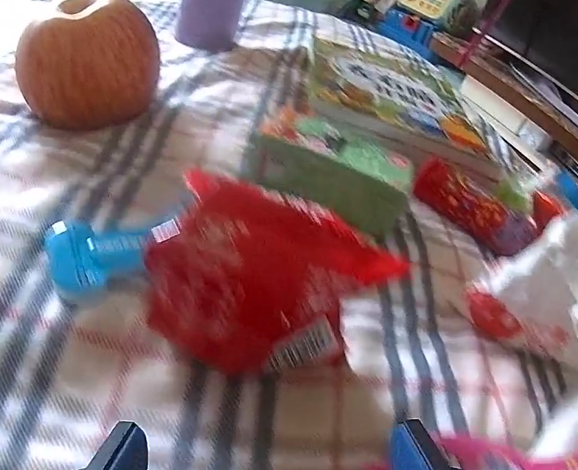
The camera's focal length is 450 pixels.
Input: From where this photo was taken, how far away is the apple?
Output: 9 in
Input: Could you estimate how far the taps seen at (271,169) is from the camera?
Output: I don't see the taps anywhere in the frame.
Input: Using depth, how far is the spot at pixel (32,98) from the spot at pixel (135,386)?
Output: 8 in
Input: Estimate the camera's range to the spot at pixel (228,275).
Output: 5 in
